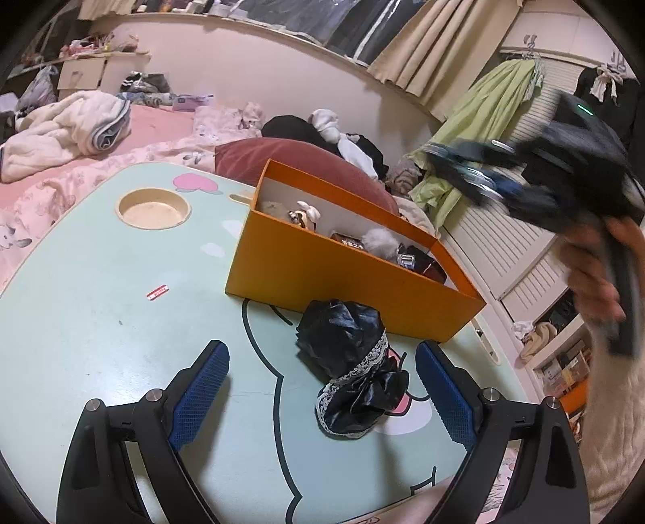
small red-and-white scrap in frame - true
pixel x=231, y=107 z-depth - 1.087 m
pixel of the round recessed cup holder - x=152, y=208
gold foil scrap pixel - not in view
